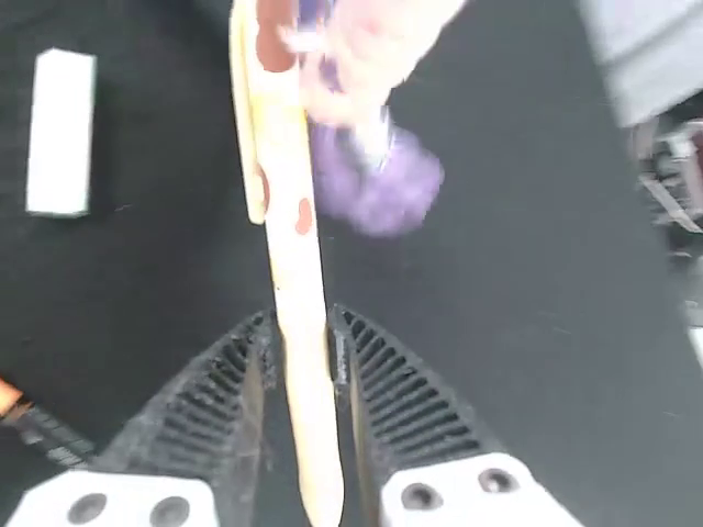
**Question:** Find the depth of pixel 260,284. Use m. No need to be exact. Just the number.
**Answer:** 0.24

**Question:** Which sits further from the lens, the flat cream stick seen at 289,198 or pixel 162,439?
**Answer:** flat cream stick seen at 289,198

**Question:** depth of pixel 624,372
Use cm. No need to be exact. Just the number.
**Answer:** 33

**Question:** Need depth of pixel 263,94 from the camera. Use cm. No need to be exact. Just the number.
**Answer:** 12

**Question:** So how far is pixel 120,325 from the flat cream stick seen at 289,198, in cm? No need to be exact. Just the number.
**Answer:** 13

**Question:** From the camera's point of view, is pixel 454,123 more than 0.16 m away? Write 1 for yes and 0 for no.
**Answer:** 1

